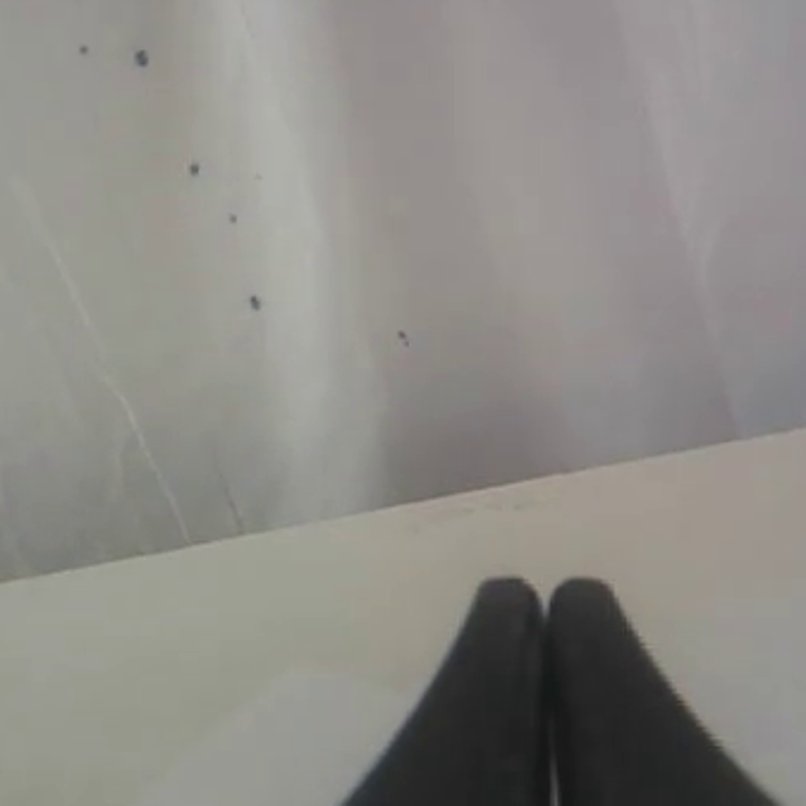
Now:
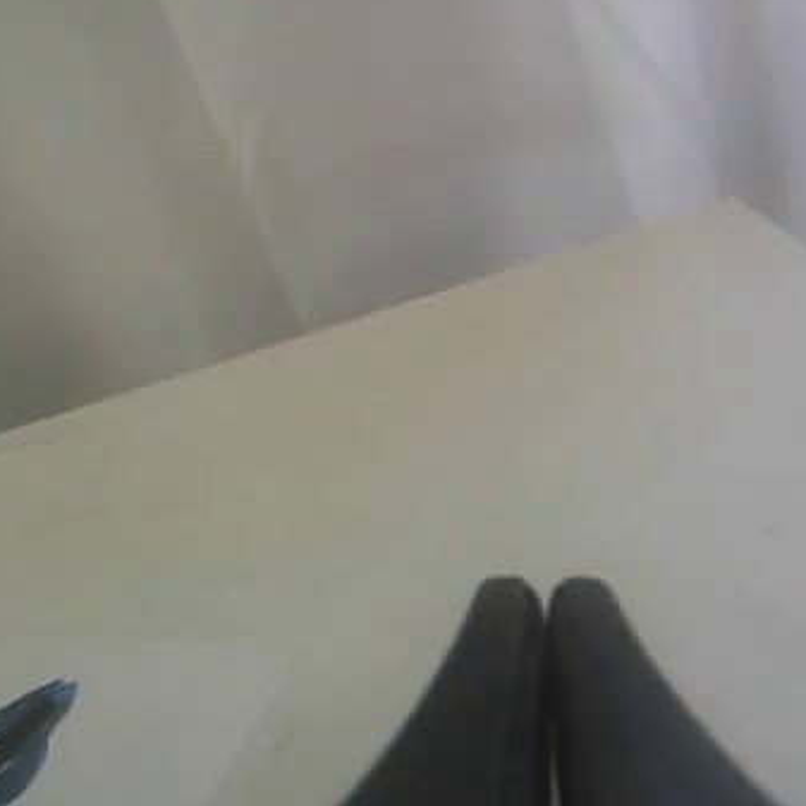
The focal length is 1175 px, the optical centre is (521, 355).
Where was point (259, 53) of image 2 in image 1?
[731, 175]
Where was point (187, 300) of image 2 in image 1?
[635, 393]
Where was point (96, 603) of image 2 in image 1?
hidden
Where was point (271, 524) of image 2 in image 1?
[718, 652]
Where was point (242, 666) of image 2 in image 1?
hidden
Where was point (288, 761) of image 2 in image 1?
out of view
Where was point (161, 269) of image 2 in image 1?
[615, 363]
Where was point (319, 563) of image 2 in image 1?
[766, 707]
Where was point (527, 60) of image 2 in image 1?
out of view
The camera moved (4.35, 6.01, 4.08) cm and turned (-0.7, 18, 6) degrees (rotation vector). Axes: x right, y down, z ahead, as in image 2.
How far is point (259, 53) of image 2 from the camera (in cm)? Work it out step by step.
Match in image 1: (731, 175)
Lens distortion: small
With the camera's turn undone = (731, 175) rotated by (0.7, -18, -6) degrees = (339, 159)
Parallax in y = 159 − 53 = 106 px
Pixels from centre = 159 − 355 = -196 px
Depth = (focal length × move down − pixels from centre × move ahead) / parallax = (1175 × 6.01 − (-196) × 4.08) / 106 = (7061.75 − (-799.68)) / 106 = 7861.43 / 106 = 74.2 cm
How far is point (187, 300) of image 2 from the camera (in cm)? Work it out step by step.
Match in image 1: (635, 393)
Lens distortion: small
With the camera's turn undone = (635, 393) rotated by (0.7, -18, -6) degrees = (265, 386)
Parallax in y = 386 − 300 = 86 px
Pixels from centre = 386 − 355 = 31 px
Depth = (focal length × move down − pixels from centre × move ahead) / parallax = (1175 × 6.01 − 31 × 4.08) / 86 = (7061.75 − 126.48) / 86 = 6935.27 / 86 = 80.6 cm
